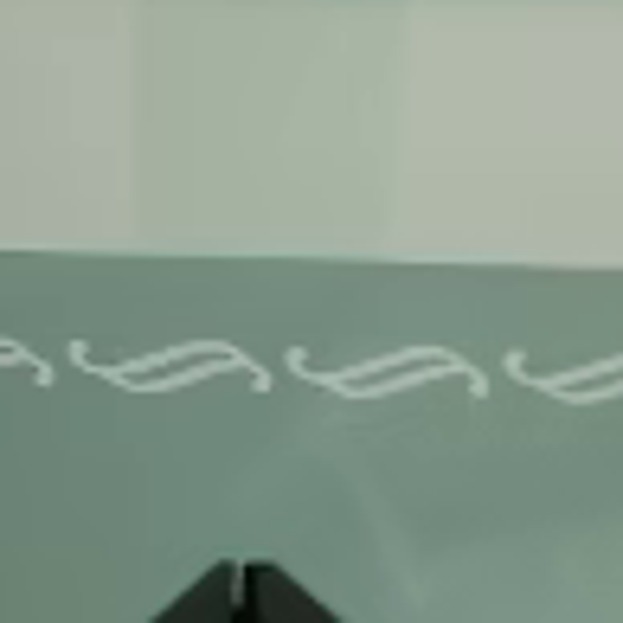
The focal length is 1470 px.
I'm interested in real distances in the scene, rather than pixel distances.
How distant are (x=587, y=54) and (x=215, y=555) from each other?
0.360ft

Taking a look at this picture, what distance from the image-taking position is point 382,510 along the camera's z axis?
268 millimetres

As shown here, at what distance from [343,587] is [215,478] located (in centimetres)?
3.2

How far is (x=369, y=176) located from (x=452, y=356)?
0.118 ft

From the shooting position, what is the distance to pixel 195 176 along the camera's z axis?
24.4 centimetres

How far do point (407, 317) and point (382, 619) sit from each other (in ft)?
0.195

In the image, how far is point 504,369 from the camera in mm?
259

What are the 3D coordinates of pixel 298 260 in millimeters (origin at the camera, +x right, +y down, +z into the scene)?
(-2, -9, 251)

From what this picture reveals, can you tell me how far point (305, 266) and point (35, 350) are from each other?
1.93 inches

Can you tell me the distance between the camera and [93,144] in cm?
24.1

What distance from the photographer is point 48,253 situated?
0.811ft

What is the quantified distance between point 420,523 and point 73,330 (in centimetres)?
7.2

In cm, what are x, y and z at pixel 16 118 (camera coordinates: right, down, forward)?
(-4.8, -3.2, 23.8)

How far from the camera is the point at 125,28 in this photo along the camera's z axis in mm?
235

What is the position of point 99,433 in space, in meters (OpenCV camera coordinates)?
(-0.038, 0.022, 0.259)

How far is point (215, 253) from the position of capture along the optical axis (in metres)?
0.249

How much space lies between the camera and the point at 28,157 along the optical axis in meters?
0.241

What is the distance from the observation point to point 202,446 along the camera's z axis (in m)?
0.261
